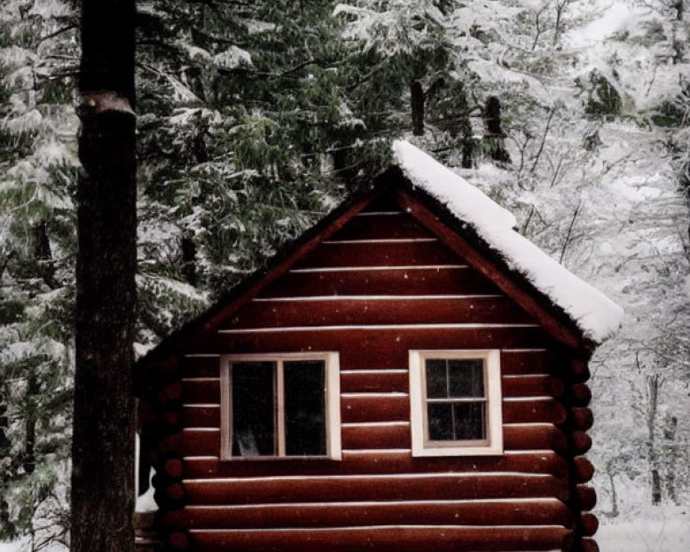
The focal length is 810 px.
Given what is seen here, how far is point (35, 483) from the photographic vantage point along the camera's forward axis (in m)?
11.4

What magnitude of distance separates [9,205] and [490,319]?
612 centimetres

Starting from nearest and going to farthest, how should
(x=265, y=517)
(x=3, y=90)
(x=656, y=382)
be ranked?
(x=265, y=517) → (x=3, y=90) → (x=656, y=382)

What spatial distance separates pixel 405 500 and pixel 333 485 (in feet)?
3.09

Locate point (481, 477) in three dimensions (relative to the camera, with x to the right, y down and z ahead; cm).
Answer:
(175, 260, 1042)

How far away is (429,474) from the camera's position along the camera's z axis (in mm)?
10400

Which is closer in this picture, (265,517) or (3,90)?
(265,517)

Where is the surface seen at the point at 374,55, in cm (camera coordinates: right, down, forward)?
(59, -443, 1628)

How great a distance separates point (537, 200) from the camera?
653 inches

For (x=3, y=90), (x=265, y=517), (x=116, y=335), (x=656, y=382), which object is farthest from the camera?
(x=656, y=382)

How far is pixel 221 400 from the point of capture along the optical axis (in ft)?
34.6

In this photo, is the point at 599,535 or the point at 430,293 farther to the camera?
the point at 599,535

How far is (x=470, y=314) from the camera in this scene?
35.0ft

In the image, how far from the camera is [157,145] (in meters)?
14.8

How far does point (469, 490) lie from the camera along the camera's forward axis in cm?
1039

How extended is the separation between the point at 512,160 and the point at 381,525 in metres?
11.8

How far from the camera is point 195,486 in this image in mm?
10431

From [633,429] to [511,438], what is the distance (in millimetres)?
20247

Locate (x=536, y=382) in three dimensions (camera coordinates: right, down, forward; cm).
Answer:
(249, 138, 1059)

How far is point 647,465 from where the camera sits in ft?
103

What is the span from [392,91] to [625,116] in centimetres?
492

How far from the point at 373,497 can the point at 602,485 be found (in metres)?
25.7

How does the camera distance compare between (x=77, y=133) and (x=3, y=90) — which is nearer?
(x=77, y=133)
